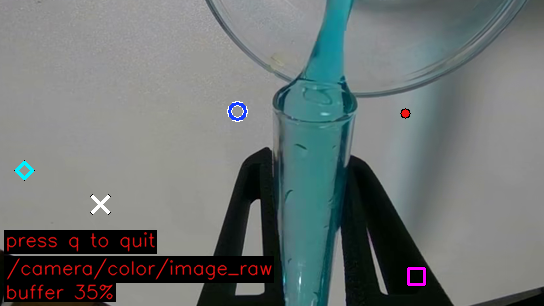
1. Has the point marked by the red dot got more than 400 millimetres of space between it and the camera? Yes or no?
No.
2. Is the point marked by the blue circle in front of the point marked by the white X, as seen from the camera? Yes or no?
Yes.
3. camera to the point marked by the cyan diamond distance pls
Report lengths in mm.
295 millimetres.
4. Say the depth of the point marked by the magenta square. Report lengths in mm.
84 millimetres.
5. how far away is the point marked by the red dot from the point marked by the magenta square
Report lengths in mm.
113 millimetres.
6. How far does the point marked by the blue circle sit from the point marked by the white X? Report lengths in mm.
151 millimetres.
